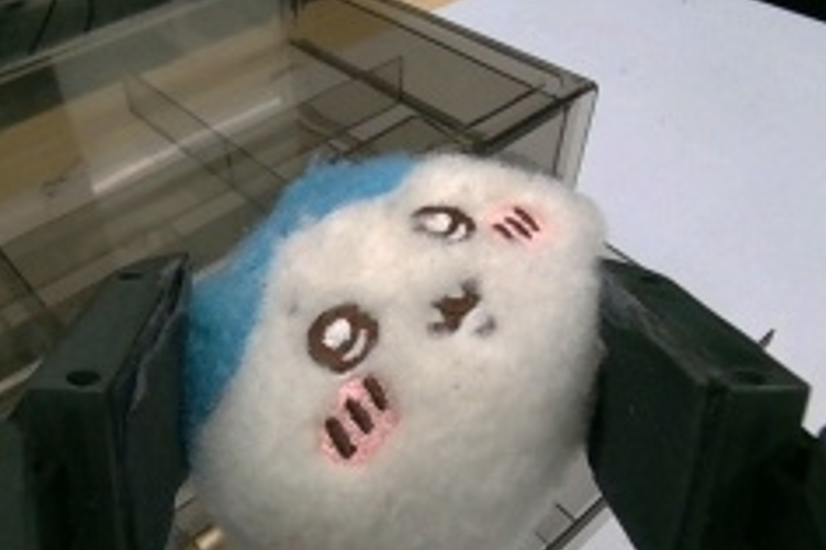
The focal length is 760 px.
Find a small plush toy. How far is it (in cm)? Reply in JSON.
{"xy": [397, 345], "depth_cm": 7.6}
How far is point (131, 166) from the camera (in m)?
0.26
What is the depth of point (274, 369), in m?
0.08
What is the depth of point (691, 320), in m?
0.08
